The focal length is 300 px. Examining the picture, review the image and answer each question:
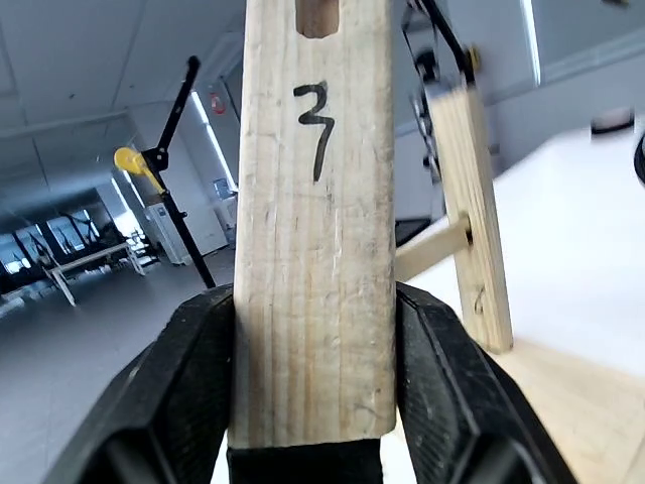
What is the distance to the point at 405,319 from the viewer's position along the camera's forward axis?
0.08 m

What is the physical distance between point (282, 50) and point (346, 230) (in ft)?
0.17

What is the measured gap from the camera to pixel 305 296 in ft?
0.25

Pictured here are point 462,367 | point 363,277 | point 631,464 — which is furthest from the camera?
point 631,464

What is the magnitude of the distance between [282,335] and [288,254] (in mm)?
20

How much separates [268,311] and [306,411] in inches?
1.02

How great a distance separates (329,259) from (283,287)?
1.4 cm

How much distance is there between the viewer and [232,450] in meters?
0.07

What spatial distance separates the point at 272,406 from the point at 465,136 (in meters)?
0.23

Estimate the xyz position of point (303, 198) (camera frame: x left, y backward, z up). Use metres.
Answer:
(0.005, -0.080, 0.017)

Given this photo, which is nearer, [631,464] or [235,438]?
[235,438]

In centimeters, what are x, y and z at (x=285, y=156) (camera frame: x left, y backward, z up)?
(1.0, -8.1, 2.8)

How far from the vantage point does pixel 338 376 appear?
7.5cm

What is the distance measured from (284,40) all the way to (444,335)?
0.283ft

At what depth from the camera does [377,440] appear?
77 mm

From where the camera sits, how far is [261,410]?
0.07 m

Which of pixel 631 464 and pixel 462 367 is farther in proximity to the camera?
pixel 631 464

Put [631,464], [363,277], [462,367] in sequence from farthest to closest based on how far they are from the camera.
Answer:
[631,464], [363,277], [462,367]

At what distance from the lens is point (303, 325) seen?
0.08m

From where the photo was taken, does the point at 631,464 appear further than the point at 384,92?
Yes

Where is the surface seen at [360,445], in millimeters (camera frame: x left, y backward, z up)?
(-9, -76, -45)

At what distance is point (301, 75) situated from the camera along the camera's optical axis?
0.273ft

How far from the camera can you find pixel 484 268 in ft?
0.80
